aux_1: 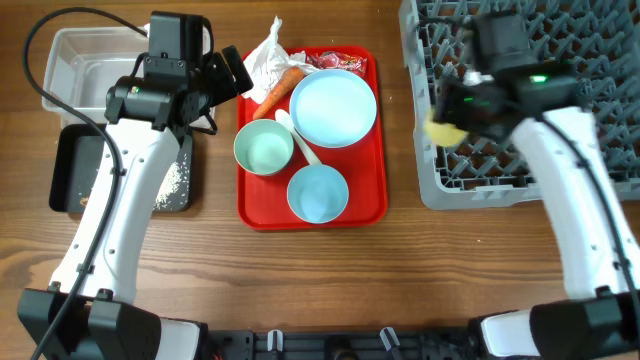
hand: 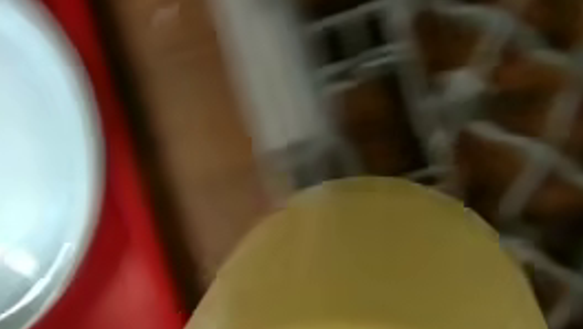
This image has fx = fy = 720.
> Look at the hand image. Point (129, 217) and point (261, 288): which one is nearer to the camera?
point (261, 288)
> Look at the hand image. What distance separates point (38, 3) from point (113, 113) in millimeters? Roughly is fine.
62 mm
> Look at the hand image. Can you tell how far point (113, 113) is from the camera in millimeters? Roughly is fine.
326 mm
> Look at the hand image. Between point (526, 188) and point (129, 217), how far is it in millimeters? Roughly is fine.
175 mm
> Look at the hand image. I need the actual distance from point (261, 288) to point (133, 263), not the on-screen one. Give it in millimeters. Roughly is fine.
249 mm
